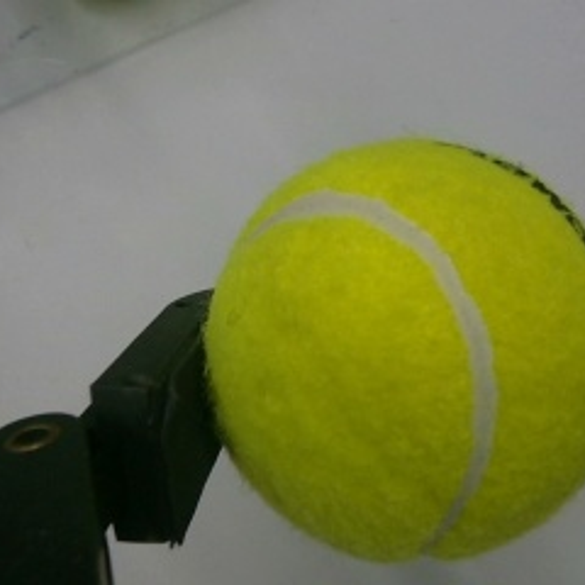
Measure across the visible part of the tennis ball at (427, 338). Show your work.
True size ≈ 5.7 cm
Opposite edges: (267, 499), (562, 204)
Size in pixels = √((562 − 267)² + (499 − 204)²) = 417 px
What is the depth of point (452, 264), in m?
0.06
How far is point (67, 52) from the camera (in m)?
0.24
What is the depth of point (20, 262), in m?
0.20
